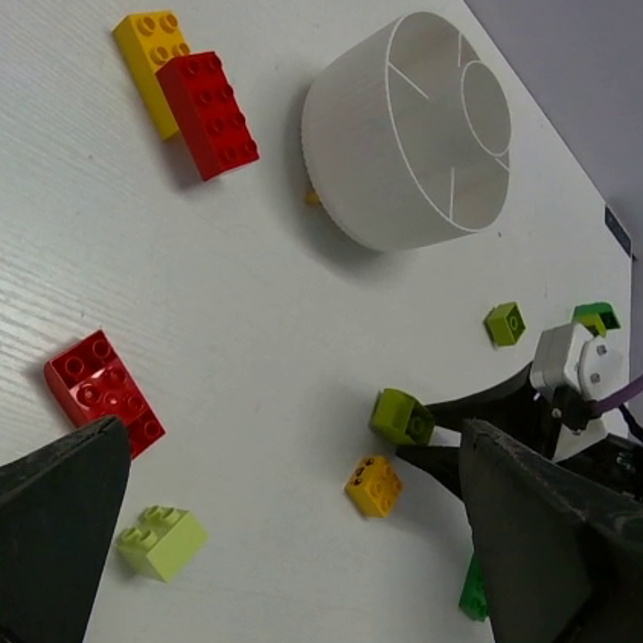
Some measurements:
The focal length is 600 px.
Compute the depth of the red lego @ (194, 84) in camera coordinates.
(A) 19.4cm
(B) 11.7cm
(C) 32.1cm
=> C
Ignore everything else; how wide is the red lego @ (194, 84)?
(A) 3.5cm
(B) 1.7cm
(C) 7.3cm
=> A
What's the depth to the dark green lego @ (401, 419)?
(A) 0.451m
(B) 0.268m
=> A
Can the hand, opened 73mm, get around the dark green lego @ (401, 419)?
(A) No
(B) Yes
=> B
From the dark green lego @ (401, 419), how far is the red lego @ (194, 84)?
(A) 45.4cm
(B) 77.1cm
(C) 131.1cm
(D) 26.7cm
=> D
